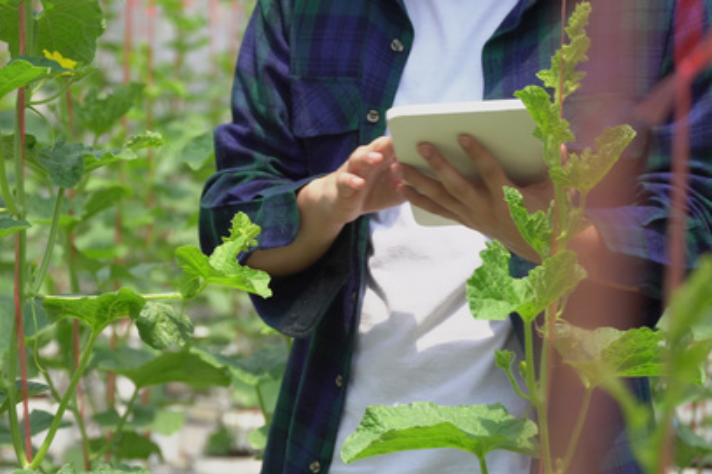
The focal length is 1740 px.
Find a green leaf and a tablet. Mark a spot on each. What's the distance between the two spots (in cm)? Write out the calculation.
Green leaf: pixel (439, 431), depth ≈ 164.8 cm
Tablet: pixel (476, 123), depth ≈ 175.0 cm
Offset across the image ≈ 30.3 cm
Depth offset = 175.0 - 164.8 = 10.2 cm
Total distance = √(offset across the image² + depth offset²) = √(30.3² + 10.2²) = 32.0 cm
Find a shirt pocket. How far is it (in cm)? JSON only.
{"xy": [326, 119], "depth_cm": 209.0}
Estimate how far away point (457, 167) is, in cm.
183.6
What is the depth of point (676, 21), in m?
1.905
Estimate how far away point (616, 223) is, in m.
1.821
